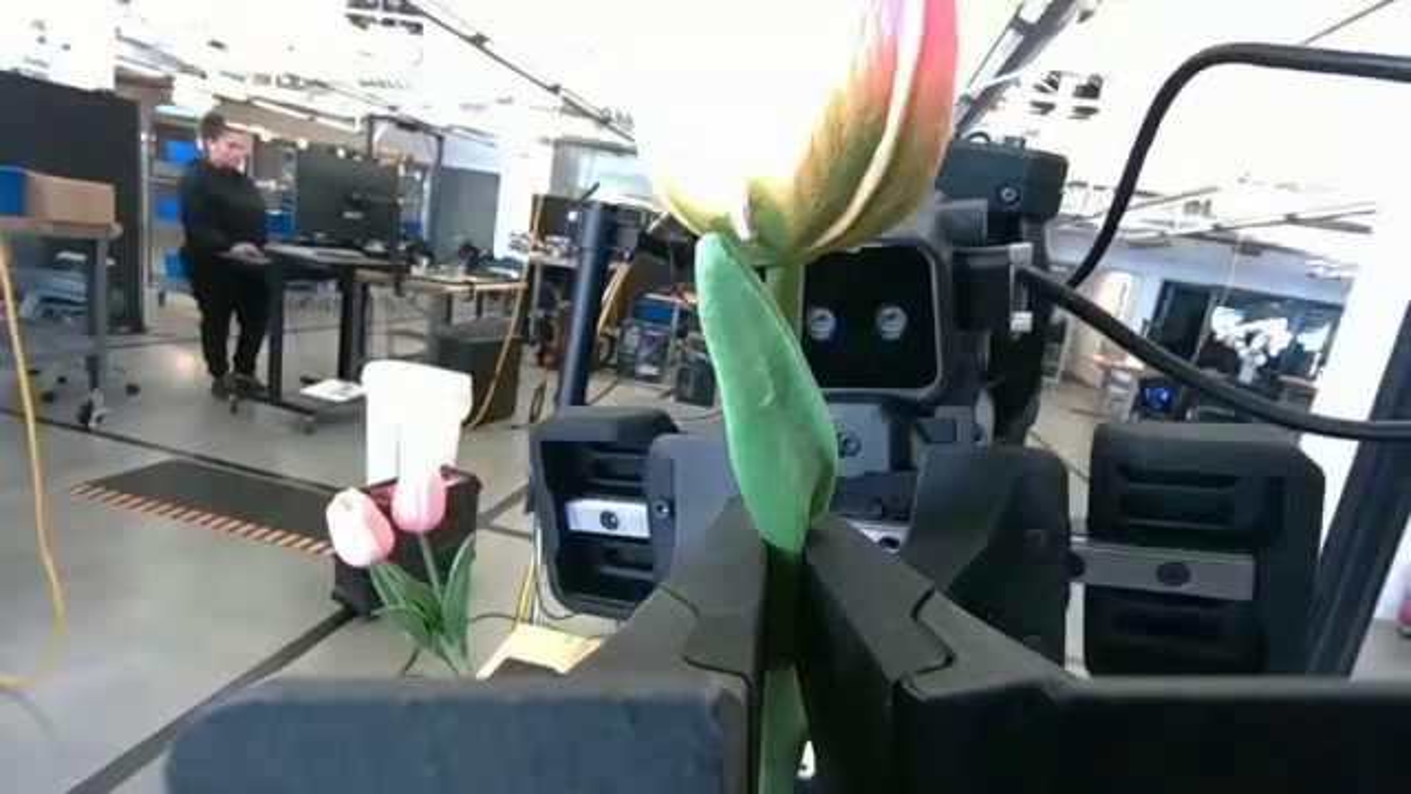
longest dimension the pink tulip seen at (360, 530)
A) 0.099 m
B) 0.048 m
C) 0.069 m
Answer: B
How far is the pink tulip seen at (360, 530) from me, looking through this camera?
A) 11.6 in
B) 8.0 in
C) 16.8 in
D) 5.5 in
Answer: C
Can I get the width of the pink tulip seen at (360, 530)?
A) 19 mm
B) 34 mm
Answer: B
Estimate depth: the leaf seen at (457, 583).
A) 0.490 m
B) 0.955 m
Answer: A
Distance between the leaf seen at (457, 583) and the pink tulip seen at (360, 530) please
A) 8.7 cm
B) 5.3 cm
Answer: A
